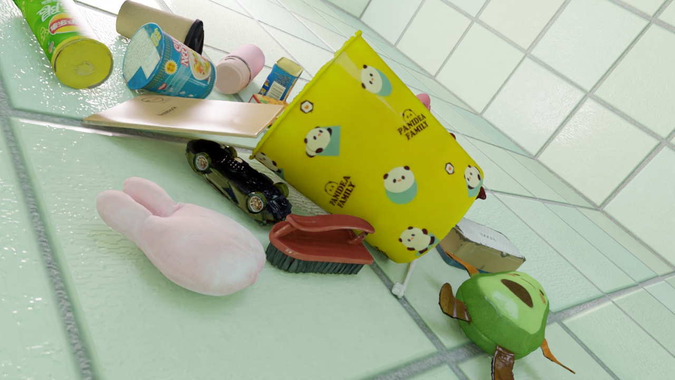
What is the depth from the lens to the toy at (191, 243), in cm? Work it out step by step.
Edges: (96, 198), (257, 277)
True size across the view ≈ 17.0 cm
Size in pixels = √((257 - 96)² + (277 - 198)²) = 179 px
Focal length ≈ 480 px
Depth = focal length · true size / size in pixels = 480 · 17.0 / 179 = 45.6 cm
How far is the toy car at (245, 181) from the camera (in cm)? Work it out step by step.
Edges: (189, 141), (287, 215)
True size across the view ≈ 15.5 cm
Size in pixels = √((287 - 189)² + (215 - 141)²) = 123 px
Depth = focal length · true size / size in pixels = 480 · 15.5 / 123 = 60.5 cm
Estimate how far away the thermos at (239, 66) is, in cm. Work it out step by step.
Edges: (217, 89), (259, 47)
True size across the view ≈ 11.5 cm
Size in pixels = √((259 - 217)² + (89 - 47)²) = 59 px
Depth = focal length · true size / size in pixels = 480 · 11.5 / 59 = 93.6 cm
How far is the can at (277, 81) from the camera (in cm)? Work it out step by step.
Edges: (292, 60), (270, 97)
True size across the view ≈ 8.7 cm
Size in pixels = √((292 - 270)² + (97 - 60)²) = 43 px
Depth = focal length · true size / size in pixels = 480 · 8.7 / 43 = 97.1 cm
